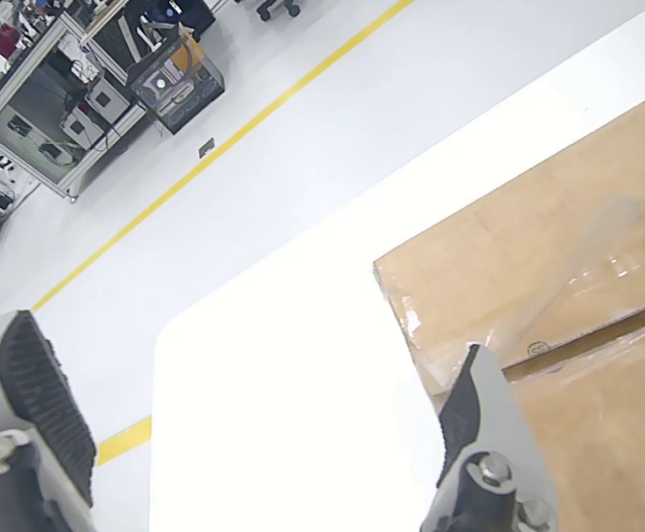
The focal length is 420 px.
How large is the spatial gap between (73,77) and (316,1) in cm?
203.1

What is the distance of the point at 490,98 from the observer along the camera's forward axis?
60.44 inches

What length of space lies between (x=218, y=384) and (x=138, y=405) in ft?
4.017

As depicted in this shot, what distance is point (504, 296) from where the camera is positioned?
0.842ft

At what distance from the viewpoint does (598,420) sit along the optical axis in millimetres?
199

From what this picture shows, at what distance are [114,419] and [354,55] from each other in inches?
78.10

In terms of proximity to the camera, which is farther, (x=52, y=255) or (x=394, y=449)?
(x=52, y=255)

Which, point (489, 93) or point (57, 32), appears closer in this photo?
point (489, 93)

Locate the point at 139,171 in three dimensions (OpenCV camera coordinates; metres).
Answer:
(-1.263, -0.664, 2.848)

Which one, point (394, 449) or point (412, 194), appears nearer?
point (394, 449)

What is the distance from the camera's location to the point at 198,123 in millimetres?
2725

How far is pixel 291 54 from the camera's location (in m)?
2.531

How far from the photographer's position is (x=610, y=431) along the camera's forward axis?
19.5 cm

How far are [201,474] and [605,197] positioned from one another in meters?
0.475

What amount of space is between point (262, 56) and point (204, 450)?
2.726 metres

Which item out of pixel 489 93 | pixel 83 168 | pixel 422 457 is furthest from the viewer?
pixel 83 168

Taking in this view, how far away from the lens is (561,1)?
5.370 feet

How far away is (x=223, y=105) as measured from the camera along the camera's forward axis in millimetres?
2671

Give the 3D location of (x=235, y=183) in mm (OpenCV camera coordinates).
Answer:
(-423, -403, 2075)

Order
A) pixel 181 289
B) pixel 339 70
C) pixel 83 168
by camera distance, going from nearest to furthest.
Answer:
pixel 181 289
pixel 339 70
pixel 83 168

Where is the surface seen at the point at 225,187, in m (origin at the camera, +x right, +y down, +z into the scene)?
(-0.484, -0.391, 2.111)

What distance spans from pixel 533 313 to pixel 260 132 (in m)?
2.145

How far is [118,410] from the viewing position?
158.0cm
